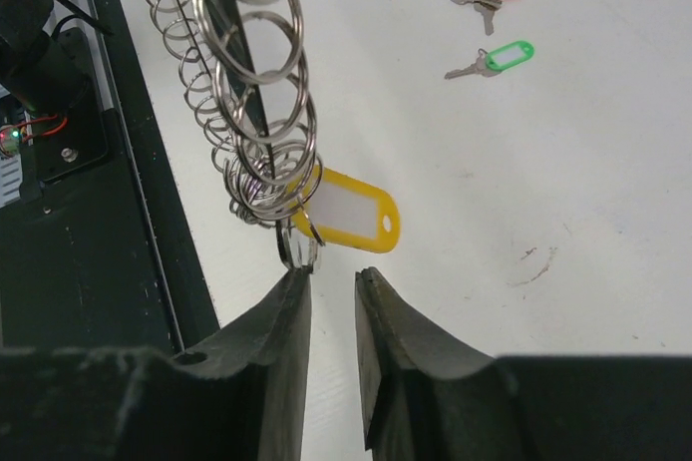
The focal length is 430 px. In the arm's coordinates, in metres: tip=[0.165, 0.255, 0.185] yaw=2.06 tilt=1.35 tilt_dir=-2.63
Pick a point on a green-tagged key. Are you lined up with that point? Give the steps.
Green-tagged key: at (502, 57)
Going straight down, the gripper lands at: (365, 358)
Gap right in the picture ≈ 0.136 m
Gap up in the picture ≈ 0.266 m
Picture right, in the arm's axes = (cos(yaw), sin(yaw)) = (cos(2.06), sin(2.06)) = (-0.470, 0.883)
Picture up, in the arm's axes = (-sin(yaw), cos(yaw)) = (-0.883, -0.470)
Move = gap right × picture right + gap up × picture up = 0.136 × (-0.470, 0.883) + 0.266 × (-0.883, -0.470) = (-0.299, -0.005) m
Goal = tip + move = (0.165, 0.255) + (-0.299, -0.005) = (-0.134, 0.250) m
Length of the move = √((-0.299)² + (-0.005)²) = 0.299 m
Lined up (within 0.02 m)? 0.299 ≥ 0.02, so no
